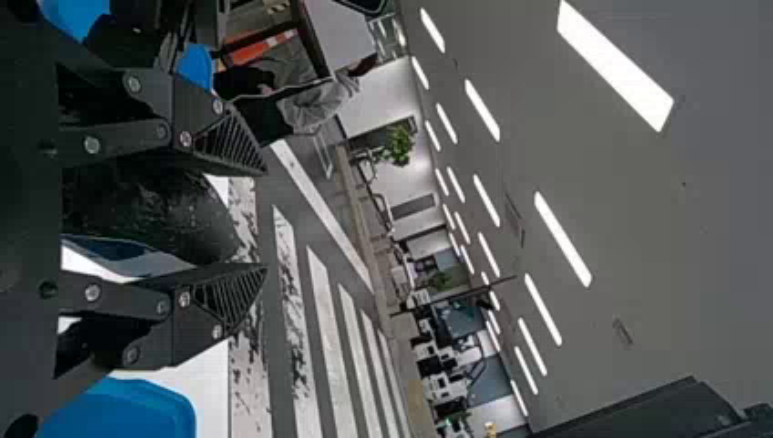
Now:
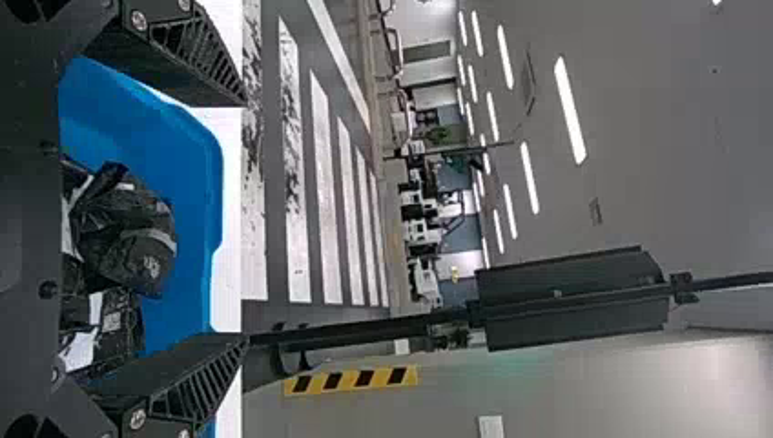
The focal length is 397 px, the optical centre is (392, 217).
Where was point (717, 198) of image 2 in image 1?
[745, 300]
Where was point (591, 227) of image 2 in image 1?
[623, 349]
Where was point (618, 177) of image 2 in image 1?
[633, 294]
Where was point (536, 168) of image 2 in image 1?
[546, 297]
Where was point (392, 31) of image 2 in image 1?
[379, 196]
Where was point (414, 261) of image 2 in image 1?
[443, 424]
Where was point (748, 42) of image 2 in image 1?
[701, 155]
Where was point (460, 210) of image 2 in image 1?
[479, 354]
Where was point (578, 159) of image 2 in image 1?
[585, 282]
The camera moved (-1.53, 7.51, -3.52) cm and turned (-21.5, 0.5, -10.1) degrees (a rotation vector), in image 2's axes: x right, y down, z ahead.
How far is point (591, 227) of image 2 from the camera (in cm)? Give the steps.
Match in image 1: (623, 349)
Lens distortion: small
Corrected for the turn = (623, 349) rotated by (21.5, -0.5, 10.1) degrees = (591, 231)
Disparity in y = 231 - 227 = 4 px, too small to triangulate
Depth by eye ~ 444.2 cm
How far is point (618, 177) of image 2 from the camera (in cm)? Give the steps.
Match in image 1: (633, 294)
Lens distortion: small
Corrected for the turn = (633, 294) rotated by (21.5, -0.5, 10.1) degrees = (620, 184)
Disparity in y = 184 - 177 = 7 px, too small to triangulate
Depth by eye ~ 366.1 cm
